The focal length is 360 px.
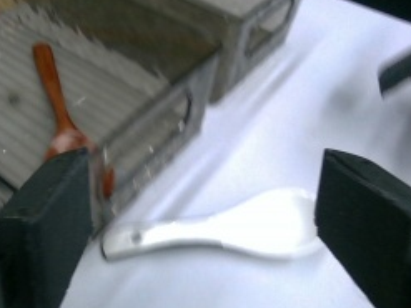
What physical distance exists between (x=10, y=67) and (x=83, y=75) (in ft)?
0.202

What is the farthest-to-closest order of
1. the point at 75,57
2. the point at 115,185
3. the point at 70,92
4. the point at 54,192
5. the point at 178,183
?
the point at 75,57 → the point at 70,92 → the point at 178,183 → the point at 115,185 → the point at 54,192

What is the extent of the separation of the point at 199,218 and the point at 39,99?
0.160 m

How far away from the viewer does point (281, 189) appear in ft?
0.861

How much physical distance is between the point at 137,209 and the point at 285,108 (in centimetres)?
16.1

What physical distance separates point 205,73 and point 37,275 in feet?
0.577

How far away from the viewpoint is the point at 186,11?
257 millimetres

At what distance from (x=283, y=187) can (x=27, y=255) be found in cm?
21.7

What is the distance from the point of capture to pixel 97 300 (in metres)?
0.189

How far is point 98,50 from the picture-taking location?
30.8 centimetres

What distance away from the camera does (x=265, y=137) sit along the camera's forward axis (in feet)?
0.956

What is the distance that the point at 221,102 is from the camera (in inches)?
12.14

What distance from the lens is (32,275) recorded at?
0.217ft

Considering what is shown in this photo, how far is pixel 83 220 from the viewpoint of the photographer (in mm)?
91

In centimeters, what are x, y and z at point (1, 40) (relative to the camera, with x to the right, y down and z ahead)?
(-18.5, -10.2, 30.8)

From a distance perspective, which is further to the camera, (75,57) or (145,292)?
(75,57)

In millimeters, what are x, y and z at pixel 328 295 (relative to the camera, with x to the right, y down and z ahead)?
(71, 83, 219)

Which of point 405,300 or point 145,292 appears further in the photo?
point 145,292

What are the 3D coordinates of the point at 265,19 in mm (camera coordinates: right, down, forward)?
(47, -107, 289)

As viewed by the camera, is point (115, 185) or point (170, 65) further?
point (170, 65)

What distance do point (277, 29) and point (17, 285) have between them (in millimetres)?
320

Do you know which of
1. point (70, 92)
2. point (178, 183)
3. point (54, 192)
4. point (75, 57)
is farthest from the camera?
point (75, 57)

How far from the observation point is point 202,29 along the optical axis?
0.259m
